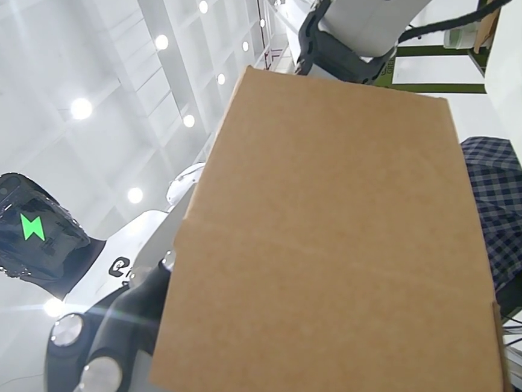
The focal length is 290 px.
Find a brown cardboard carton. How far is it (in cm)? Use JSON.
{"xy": [331, 296], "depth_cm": 5.9}
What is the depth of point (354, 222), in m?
0.070
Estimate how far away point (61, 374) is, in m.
0.064
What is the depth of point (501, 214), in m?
0.518
